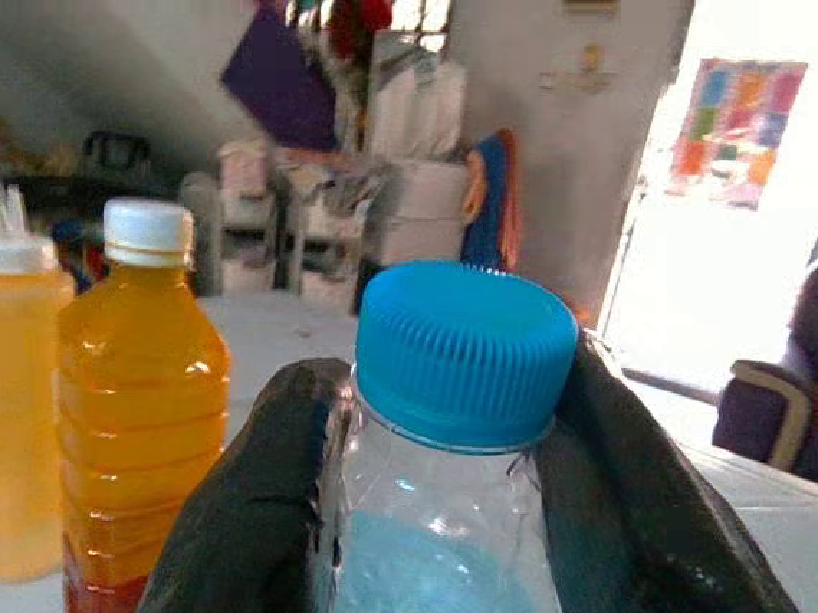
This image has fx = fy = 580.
the blue cap at x=466, y=348 observed depth: 69 mm.
the bottle at x=143, y=359 observed depth: 195 mm.
width of the blue cap at x=466, y=348 in scene: 28 mm.
direct distance the blue cap at x=466, y=348–the bottle at x=143, y=359: 156 mm.
